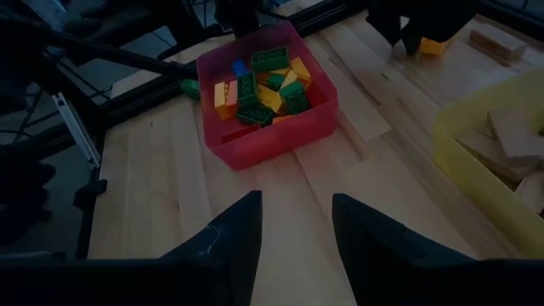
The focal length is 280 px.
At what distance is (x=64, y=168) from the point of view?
1.780 ft

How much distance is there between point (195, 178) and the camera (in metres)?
0.423

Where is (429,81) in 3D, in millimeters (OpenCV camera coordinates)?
(229, -108, 405)

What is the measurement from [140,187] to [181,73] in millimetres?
238

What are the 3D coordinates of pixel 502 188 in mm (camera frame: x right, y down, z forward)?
(191, 28, 230)

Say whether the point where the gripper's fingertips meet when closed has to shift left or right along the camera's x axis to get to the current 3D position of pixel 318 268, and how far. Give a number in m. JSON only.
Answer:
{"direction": "right", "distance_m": 0.036}

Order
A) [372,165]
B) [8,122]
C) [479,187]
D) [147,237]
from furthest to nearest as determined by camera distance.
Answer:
1. [8,122]
2. [147,237]
3. [372,165]
4. [479,187]

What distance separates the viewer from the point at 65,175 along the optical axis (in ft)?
1.731

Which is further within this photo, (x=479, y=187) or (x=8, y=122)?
(x=8, y=122)

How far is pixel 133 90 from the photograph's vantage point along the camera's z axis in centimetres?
60.2

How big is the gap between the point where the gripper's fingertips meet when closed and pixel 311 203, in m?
0.240

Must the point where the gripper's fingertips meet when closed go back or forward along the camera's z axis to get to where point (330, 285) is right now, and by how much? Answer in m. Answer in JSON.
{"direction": "forward", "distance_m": 0.172}

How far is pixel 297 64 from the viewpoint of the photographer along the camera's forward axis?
46.1 cm

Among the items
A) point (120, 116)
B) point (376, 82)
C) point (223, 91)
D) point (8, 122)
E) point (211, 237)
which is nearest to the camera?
point (211, 237)

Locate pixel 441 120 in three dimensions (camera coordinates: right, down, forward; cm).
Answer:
(18.2, -3.7, 30.0)

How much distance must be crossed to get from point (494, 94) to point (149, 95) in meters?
0.582

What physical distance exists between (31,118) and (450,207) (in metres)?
3.748

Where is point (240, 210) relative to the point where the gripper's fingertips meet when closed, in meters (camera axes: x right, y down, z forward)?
(-0.021, -0.001, -0.023)

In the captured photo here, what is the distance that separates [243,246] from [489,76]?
0.454 m

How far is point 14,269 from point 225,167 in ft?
1.263

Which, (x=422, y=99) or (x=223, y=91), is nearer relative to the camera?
(x=422, y=99)

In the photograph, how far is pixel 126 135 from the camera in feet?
1.794

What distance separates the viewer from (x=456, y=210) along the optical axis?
0.289 meters

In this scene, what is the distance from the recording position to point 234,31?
0.532m

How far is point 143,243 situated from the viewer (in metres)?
0.378

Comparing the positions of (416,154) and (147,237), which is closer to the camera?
(416,154)

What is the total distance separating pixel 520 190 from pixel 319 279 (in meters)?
0.216
